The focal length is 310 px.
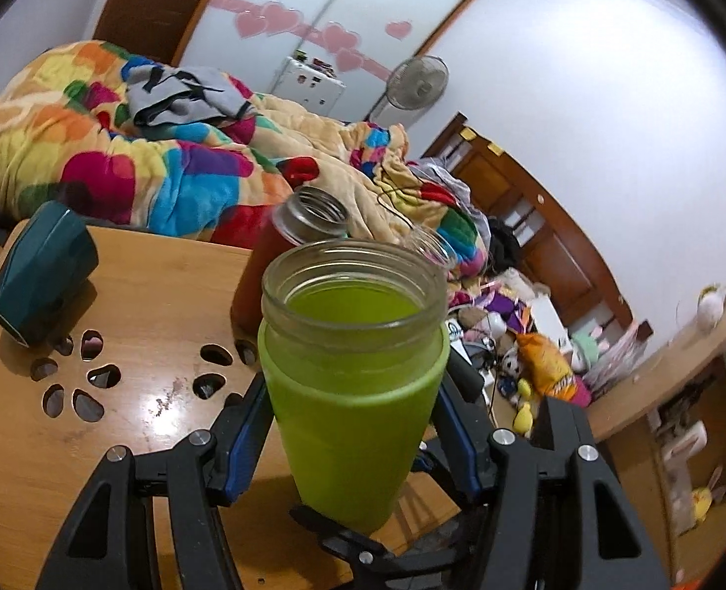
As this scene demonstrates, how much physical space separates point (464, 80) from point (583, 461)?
2112 mm

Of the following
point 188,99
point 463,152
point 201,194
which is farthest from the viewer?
point 463,152

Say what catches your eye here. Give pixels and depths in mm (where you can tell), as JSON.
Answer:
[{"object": "dark teal cup", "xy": [41, 273]}, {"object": "petal-shaped cut-outs", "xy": [105, 376], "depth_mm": 153}, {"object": "round wooden table", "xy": [120, 297], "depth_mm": 194}, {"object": "green cup", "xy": [353, 397], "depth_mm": 73}, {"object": "brightly patched quilt", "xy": [130, 164], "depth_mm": 327}]

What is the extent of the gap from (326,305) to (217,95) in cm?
75.6

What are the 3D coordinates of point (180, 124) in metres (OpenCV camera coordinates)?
(-0.378, -0.361, 0.478)

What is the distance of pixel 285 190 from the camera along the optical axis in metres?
0.548

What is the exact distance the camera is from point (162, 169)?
36.7 centimetres

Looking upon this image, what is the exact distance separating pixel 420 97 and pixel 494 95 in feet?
1.539

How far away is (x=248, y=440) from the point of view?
78mm

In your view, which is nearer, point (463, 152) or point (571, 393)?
point (571, 393)

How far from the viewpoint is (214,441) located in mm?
71

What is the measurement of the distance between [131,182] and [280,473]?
43.5 centimetres

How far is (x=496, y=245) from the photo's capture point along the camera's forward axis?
3.455 ft

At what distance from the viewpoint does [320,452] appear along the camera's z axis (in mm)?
89

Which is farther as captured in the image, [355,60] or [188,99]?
[355,60]

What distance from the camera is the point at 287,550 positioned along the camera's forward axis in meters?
0.147

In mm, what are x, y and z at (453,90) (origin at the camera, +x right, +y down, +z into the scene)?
(593, -1318, 1578)

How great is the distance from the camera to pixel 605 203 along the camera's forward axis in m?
0.934
